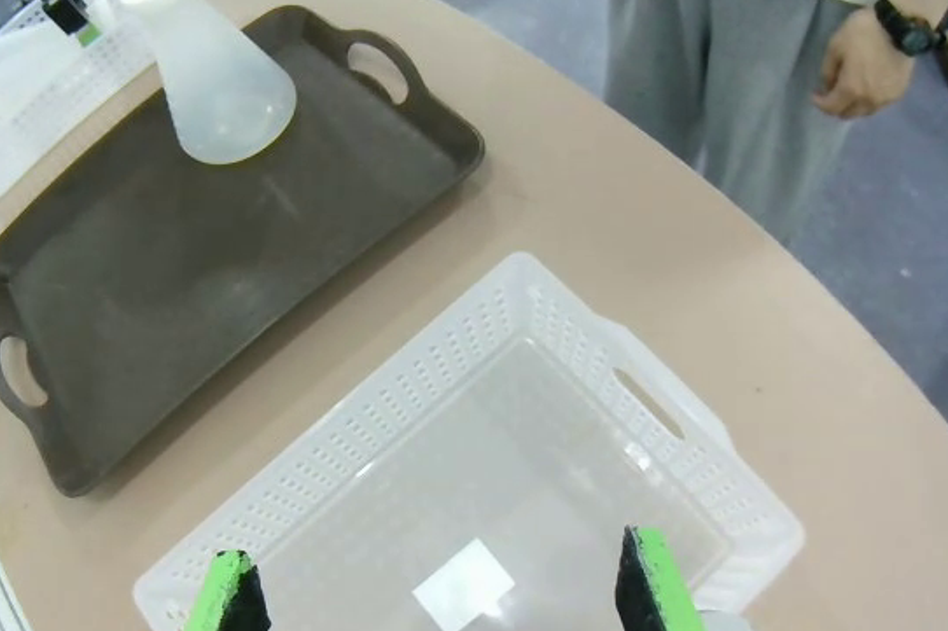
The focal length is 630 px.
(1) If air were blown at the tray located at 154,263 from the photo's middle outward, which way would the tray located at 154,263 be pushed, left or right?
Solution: left
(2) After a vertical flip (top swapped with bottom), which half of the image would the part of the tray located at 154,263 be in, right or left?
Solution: left
